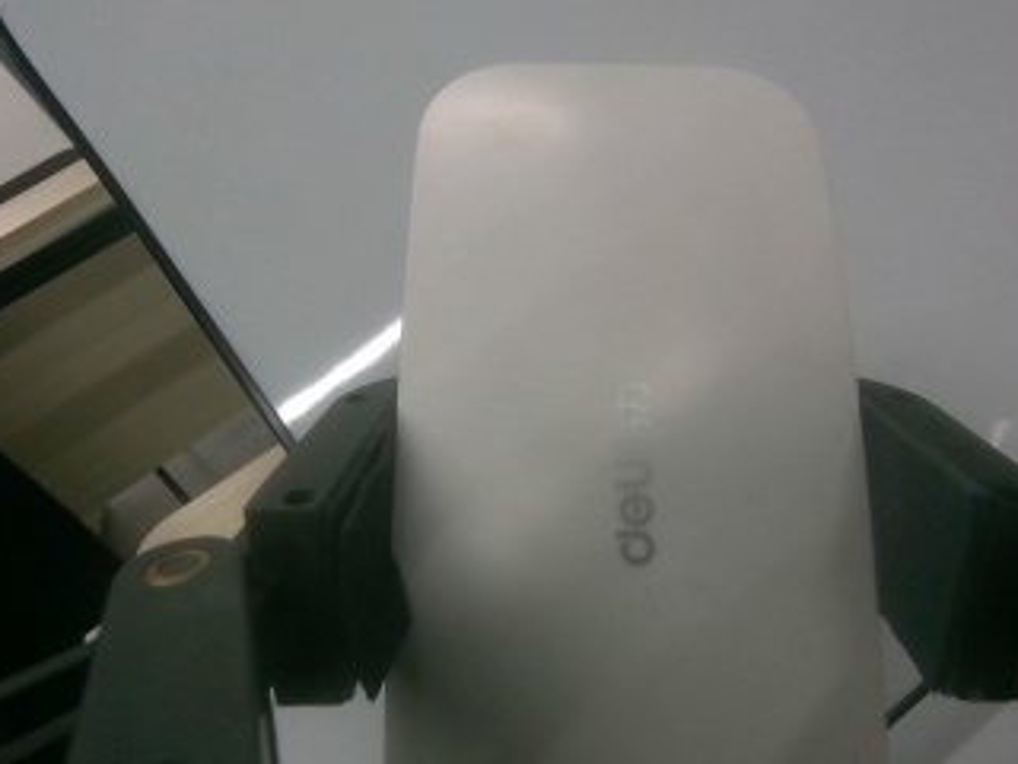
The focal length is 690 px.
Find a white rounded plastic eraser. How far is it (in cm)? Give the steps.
Location: (634, 530)
Opposite edges: (402, 415), (857, 415)
Size in the image = 857 - 402 = 455 px
Real size ≈ 5.9 cm
Depth = focal length × real size / size in the image = 690 × 5.9 / 455 = 8.9 cm
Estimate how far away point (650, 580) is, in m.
0.08
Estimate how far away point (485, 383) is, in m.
0.09
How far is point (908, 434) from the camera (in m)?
0.08
